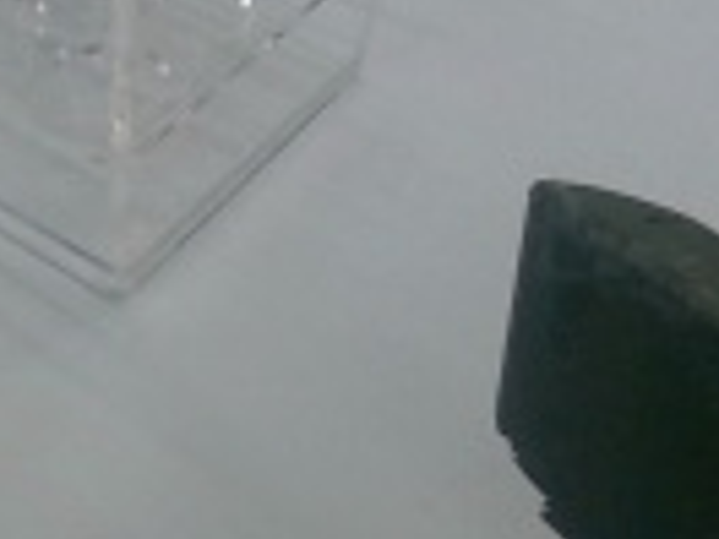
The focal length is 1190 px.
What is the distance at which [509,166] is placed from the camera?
0.787 ft

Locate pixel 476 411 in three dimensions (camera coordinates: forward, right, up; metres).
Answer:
(0.200, 0.017, -0.023)

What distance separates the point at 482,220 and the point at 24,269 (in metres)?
0.084

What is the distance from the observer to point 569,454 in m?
0.099

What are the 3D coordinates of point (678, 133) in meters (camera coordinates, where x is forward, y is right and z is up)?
(0.254, 0.059, 0.026)

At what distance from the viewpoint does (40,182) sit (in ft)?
0.696

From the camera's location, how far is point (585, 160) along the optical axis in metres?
0.245

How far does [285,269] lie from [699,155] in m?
0.088

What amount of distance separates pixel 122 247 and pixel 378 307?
45 millimetres

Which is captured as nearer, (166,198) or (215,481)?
(215,481)

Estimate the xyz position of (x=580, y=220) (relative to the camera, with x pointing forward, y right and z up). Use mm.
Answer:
(98, 16, 4)

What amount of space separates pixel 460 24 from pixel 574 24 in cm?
2.4

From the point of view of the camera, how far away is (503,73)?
0.259 metres

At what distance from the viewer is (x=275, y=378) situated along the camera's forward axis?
0.196 metres

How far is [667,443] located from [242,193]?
0.468 feet

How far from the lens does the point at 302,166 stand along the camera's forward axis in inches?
9.08

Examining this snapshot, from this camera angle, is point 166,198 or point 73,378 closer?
point 73,378

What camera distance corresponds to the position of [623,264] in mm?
93

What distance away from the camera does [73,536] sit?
17.0 cm

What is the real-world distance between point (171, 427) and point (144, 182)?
4.9 cm
